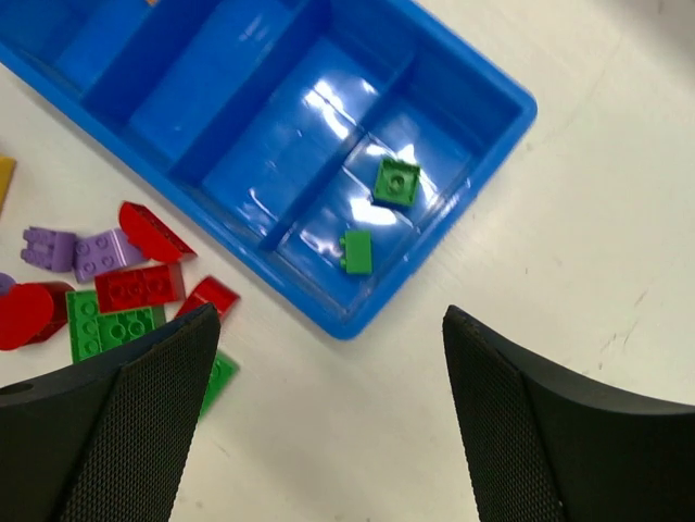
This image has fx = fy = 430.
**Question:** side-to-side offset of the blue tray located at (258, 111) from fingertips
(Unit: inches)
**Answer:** 2.7 inches to the left

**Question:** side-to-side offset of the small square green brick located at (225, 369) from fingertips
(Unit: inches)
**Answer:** 3.8 inches to the left

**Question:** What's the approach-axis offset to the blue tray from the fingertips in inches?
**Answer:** 9.4 inches

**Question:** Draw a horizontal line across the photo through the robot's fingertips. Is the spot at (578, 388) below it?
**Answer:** yes

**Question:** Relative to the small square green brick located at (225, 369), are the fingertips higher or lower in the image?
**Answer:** higher

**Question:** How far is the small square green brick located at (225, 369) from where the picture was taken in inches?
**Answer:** 13.8 inches

